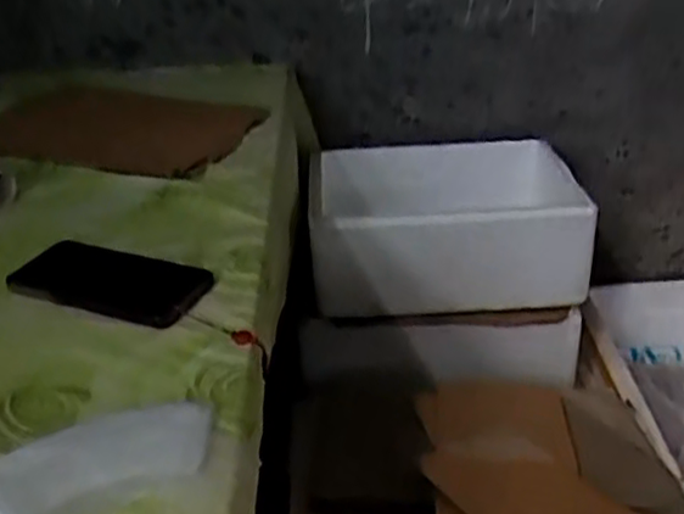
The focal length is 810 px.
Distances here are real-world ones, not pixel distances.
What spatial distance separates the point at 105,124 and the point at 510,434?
0.596m

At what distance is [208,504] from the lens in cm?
47.2

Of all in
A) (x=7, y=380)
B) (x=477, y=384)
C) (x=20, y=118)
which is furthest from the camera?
(x=477, y=384)

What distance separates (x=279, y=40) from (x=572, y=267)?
51.1 cm

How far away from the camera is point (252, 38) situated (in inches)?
43.76

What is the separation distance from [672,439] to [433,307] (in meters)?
0.445

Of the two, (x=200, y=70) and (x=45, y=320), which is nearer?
(x=45, y=320)

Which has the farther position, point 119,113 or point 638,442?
point 638,442

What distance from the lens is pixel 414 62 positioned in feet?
3.808

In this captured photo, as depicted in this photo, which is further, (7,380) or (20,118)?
(20,118)

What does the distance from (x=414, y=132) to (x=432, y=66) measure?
106 millimetres

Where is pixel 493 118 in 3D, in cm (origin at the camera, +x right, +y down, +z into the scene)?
(24.7, -22.5, 130.5)

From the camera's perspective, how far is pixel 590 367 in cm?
133.9

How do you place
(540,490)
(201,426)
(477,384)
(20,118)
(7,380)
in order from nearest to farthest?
(201,426), (7,380), (540,490), (20,118), (477,384)

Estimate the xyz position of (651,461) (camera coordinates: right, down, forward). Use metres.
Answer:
(0.375, 0.247, 0.974)

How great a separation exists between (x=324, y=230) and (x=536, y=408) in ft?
1.160

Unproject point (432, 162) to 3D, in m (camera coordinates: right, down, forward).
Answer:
(0.140, -0.146, 1.239)

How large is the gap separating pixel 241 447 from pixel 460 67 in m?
0.801

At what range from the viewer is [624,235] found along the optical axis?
151.0 centimetres

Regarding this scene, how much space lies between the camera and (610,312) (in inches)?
56.95

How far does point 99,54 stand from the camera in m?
1.148

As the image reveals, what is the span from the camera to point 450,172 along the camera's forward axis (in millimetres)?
1257

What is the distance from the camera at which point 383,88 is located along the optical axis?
1209 mm
